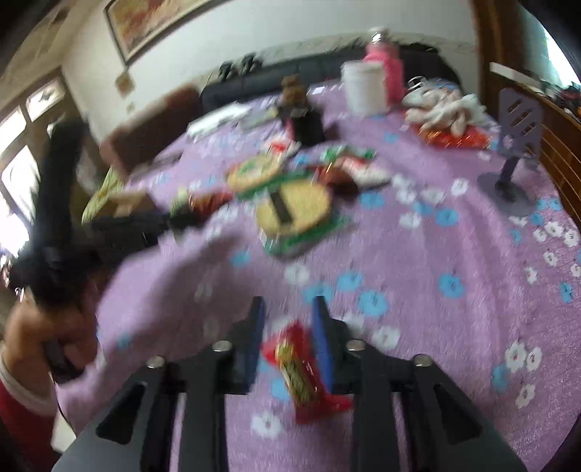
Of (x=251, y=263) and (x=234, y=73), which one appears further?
(x=234, y=73)

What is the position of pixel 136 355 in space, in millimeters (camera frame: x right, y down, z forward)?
(-149, 109, 160)

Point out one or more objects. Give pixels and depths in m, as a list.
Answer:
- red-and-gold packet (301, 374): 0.108 m

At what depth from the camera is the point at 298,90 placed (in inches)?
10.59

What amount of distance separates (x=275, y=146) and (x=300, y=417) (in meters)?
0.331

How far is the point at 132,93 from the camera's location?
1.575 meters

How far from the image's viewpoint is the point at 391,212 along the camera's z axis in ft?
0.643

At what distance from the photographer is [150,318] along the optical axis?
0.616 feet

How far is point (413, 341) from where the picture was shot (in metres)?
0.121

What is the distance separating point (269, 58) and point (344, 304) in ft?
5.878

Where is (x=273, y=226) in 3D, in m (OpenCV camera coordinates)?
(-0.014, -0.016, 0.201)

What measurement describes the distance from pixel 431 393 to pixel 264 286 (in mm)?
151

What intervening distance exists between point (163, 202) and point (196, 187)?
0.225 ft

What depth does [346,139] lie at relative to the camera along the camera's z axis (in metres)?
0.301

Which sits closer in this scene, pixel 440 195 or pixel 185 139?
pixel 440 195

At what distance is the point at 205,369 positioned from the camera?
0.062 meters

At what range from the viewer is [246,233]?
23.0 centimetres

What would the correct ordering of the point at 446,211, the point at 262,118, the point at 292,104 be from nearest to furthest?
1. the point at 446,211
2. the point at 292,104
3. the point at 262,118
